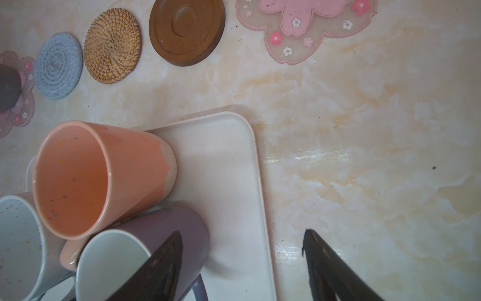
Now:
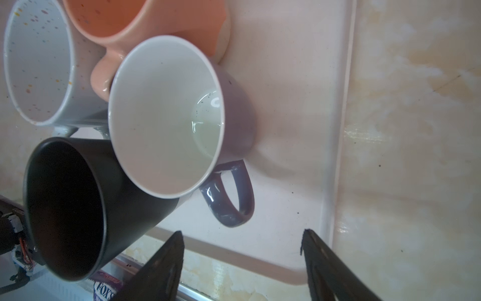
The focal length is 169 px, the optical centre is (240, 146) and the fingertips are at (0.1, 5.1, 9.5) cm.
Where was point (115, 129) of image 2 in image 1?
[81, 299]
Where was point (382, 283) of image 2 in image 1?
out of view
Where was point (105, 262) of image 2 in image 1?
out of view
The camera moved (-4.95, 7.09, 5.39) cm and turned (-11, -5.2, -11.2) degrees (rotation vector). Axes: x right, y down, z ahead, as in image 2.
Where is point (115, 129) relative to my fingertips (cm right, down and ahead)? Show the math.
Same point in image 1: (81, 299)
Lens distortion: small, but non-square pixels can throw off triangulation
Depth ≈ 11.3 cm
Right of the camera = (x - centre x) × depth / focal length = (115 - 240) × 11.3 / 169 = -8.4 cm
Down from the camera = (y - centre y) × depth / focal length = (129 - 146) × 11.3 / 169 = -1.1 cm
Offset = (right, down, depth) - fingertips = (-8.4, -1.1, 11.3) - (0.1, 5.1, 9.5) = (-8.5, -6.2, 1.8) cm
Between the fingers? no
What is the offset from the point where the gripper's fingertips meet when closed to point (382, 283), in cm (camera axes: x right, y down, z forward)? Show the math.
Same point in image 1: out of view, so can't triangulate
Depth ≈ 14.0 cm
Right of the camera ≈ 11.8 cm
Down from the camera ≈ 10.7 cm
Offset = (right, down, depth) - fingertips = (11.8, 10.7, 14.0) - (0.1, 5.1, 9.5) = (11.7, 5.6, 4.5) cm
Between the fingers? no
